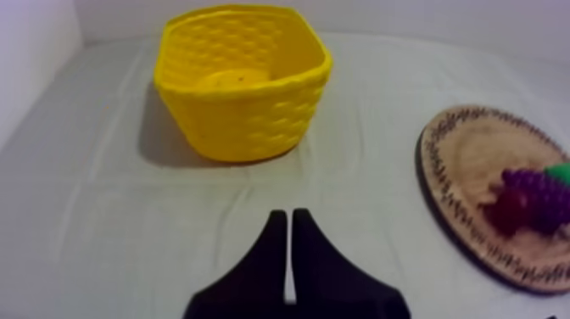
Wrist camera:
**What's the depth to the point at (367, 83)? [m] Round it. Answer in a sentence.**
As far as I can tell, the point at (367, 83) is 0.53 m from the camera.

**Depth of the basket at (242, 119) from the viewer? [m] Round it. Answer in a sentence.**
In this image, the depth of the basket at (242, 119) is roughly 0.32 m.

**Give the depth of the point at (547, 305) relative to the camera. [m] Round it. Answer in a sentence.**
The range from the camera to the point at (547, 305) is 0.24 m.

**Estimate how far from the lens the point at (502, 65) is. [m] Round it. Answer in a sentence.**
Measured from the camera, the point at (502, 65) is 0.63 m away.

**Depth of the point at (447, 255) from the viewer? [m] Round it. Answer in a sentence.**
The distance from the camera to the point at (447, 255) is 0.30 m.

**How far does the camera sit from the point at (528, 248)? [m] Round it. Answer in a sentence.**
The point at (528, 248) is at a depth of 0.30 m.

